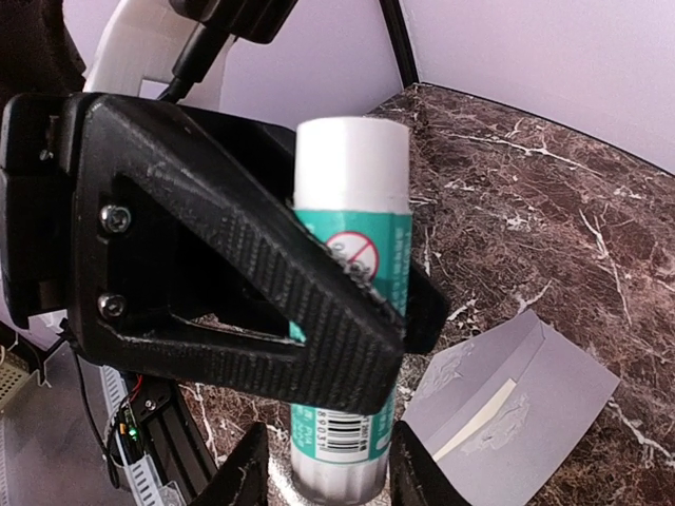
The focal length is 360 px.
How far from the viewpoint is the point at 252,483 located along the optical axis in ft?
0.243

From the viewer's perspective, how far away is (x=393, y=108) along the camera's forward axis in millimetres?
680

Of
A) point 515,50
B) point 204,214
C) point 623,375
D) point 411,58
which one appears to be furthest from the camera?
point 411,58

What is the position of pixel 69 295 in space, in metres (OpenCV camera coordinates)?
(-0.069, 0.011, 0.079)

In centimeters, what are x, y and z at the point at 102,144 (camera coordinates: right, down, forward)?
(-4.5, -2.2, 6.0)

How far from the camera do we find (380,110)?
0.691m

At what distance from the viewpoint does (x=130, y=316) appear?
0.242 ft

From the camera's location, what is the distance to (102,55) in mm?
78

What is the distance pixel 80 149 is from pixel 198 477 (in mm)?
394

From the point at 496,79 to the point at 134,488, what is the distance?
34.24 inches

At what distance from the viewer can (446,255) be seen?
0.421 m

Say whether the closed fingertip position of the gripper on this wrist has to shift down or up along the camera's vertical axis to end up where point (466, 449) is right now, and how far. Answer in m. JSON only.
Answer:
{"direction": "down", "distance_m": 0.125}

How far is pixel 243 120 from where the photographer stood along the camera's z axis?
10.2cm

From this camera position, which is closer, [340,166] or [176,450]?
[340,166]

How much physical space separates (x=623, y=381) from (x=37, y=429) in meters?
0.844

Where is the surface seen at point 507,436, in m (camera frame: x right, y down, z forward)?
(0.163, 0.166, 0.270)

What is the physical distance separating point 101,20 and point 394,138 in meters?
0.567

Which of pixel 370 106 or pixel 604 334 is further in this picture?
pixel 370 106

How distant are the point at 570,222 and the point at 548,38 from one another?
0.314 meters

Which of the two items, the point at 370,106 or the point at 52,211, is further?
the point at 370,106

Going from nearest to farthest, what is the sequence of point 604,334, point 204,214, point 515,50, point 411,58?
point 204,214 → point 604,334 → point 515,50 → point 411,58

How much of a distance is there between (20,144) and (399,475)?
5.01 inches

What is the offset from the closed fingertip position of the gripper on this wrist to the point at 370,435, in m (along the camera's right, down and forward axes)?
(0.008, -0.016, -0.029)

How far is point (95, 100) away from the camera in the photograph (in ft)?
0.198

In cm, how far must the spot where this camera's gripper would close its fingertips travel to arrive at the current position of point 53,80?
15.8

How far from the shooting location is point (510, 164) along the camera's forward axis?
1.570ft

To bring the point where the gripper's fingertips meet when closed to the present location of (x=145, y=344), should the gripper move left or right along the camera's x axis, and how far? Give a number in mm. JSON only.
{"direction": "left", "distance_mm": 39}
